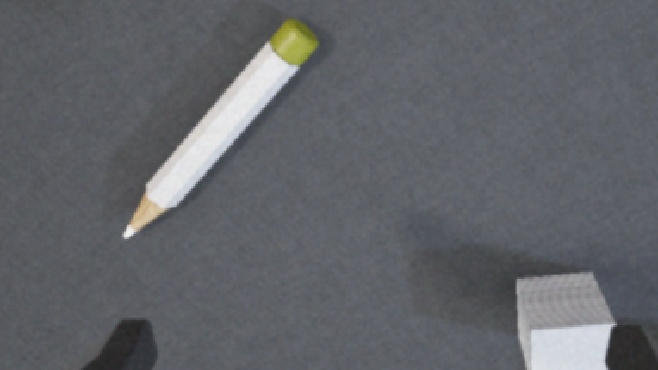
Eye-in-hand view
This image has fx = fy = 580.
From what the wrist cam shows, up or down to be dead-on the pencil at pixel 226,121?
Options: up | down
up
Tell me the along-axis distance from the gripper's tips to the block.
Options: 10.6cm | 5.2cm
5.2cm
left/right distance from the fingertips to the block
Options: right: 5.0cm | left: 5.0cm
right: 5.0cm
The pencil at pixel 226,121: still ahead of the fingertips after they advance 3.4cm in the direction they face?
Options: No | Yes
Yes
